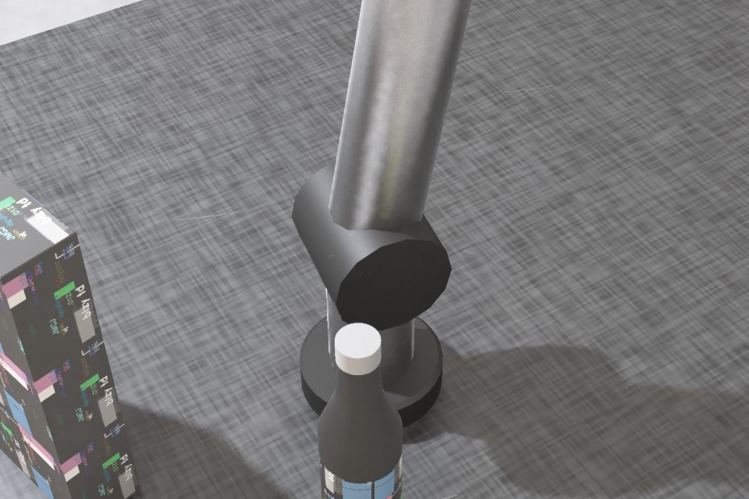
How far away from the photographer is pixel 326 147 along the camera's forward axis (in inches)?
50.29

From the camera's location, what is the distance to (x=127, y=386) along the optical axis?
3.452ft

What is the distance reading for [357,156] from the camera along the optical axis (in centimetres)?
84.9

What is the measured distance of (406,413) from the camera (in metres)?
1.003

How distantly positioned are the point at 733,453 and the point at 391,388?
0.287m

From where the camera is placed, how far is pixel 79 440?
34.83 inches

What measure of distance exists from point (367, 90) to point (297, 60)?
58.9 centimetres

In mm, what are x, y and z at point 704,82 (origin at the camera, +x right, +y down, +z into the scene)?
(369, -187, 1353)

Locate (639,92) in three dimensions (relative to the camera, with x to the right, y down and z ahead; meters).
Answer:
(0.293, -0.174, 1.341)

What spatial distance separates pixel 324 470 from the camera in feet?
2.817

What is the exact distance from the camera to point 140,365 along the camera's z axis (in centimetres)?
106.9

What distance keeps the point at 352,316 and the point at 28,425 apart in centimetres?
25.1

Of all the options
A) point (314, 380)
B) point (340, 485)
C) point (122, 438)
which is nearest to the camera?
point (340, 485)

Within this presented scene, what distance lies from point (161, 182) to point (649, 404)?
1.756 feet

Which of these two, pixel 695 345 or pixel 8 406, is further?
pixel 695 345

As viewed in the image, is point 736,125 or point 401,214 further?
point 736,125

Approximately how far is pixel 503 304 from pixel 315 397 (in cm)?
21.3

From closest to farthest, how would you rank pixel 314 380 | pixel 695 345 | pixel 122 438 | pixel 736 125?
pixel 122 438, pixel 314 380, pixel 695 345, pixel 736 125

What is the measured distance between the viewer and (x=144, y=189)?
1.233 metres

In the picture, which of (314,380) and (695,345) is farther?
(695,345)

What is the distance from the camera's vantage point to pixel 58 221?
0.781 meters

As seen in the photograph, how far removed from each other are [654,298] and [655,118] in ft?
0.880

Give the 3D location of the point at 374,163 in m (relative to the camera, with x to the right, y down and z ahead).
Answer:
(0.000, -0.060, 0.845)
